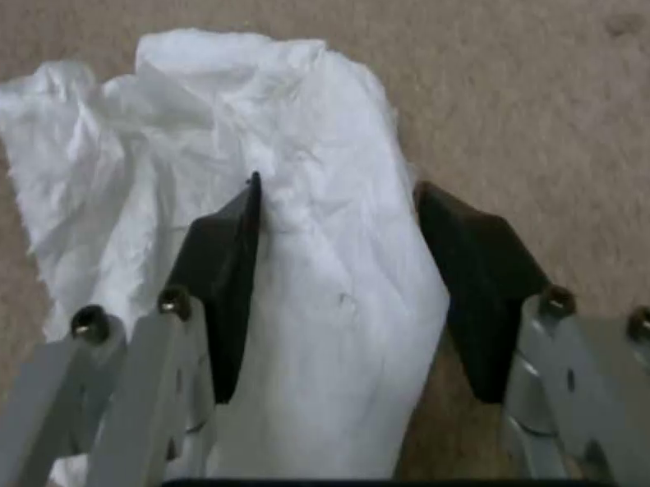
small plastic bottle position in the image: Not in this picture.
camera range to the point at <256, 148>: 144 millimetres.
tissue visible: True.
